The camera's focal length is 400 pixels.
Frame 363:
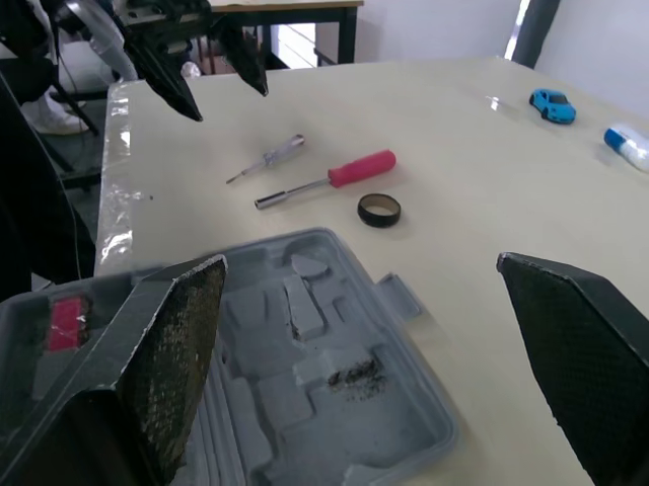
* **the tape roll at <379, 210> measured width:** 4.4 centimetres
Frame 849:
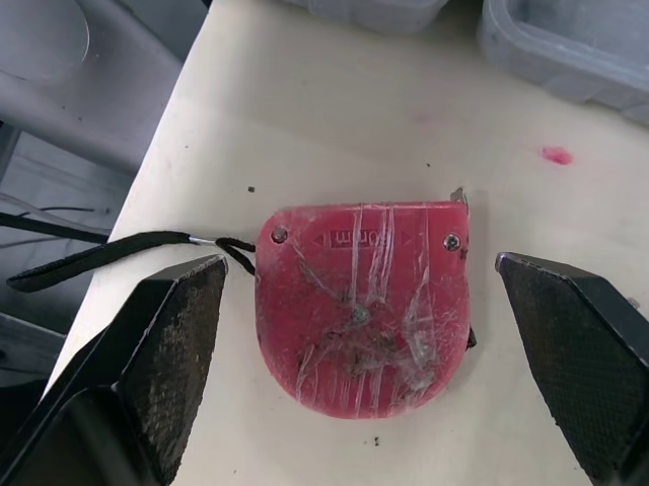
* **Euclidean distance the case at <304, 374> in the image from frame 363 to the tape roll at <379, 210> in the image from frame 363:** 20.2 centimetres
